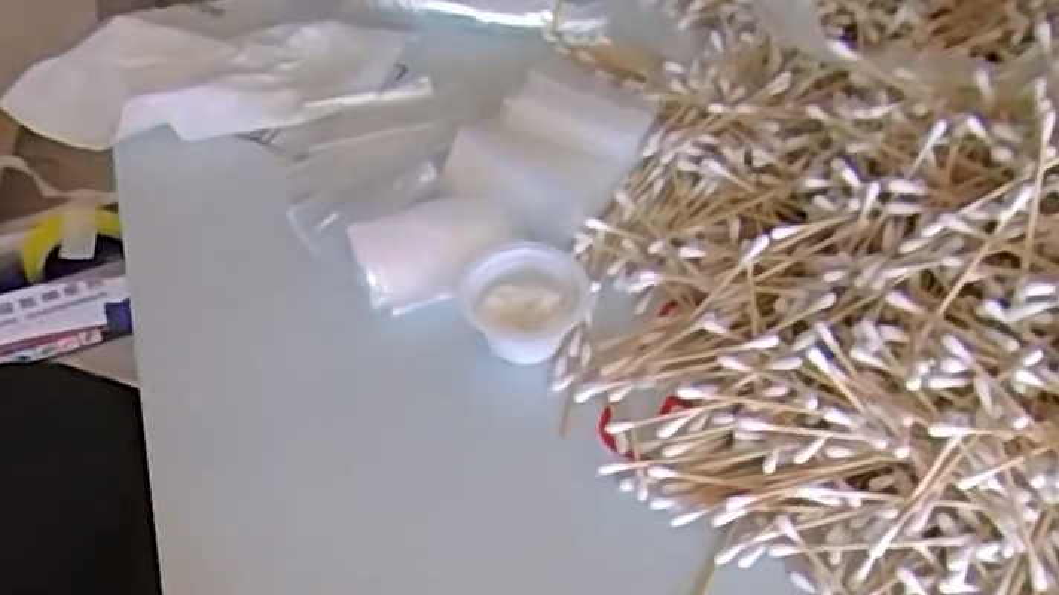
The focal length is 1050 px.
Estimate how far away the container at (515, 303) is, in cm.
45.5
